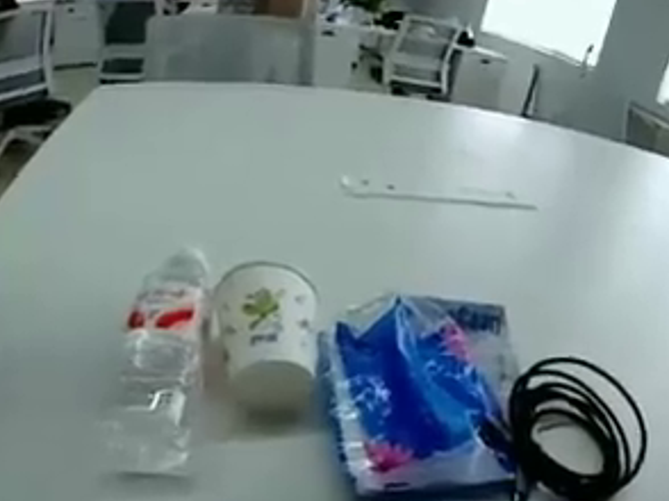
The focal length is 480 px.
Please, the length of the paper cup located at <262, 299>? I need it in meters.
Estimated 0.095 m.
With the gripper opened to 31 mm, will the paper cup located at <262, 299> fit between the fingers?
No.
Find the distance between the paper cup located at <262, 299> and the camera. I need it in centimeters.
Somewhere near 28.6 cm.
